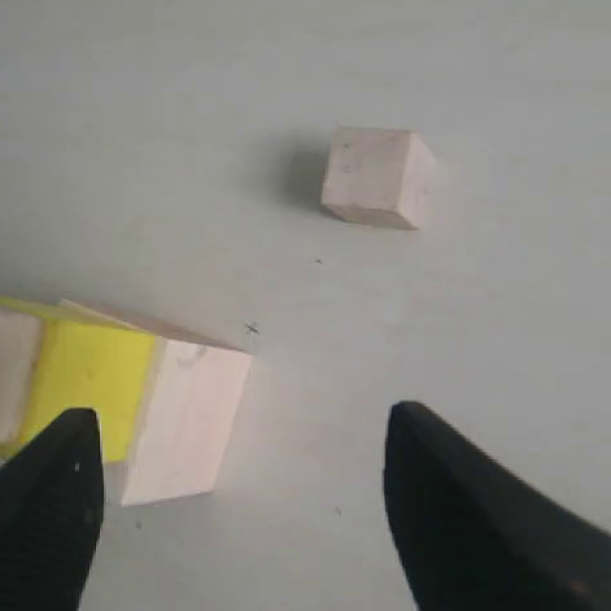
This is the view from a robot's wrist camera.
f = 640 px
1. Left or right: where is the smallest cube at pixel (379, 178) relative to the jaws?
right
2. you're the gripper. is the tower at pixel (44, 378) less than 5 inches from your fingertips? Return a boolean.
false
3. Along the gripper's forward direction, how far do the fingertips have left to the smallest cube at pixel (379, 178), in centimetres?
19.5 centimetres
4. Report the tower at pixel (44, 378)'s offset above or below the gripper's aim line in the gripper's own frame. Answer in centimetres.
down 5.5 centimetres
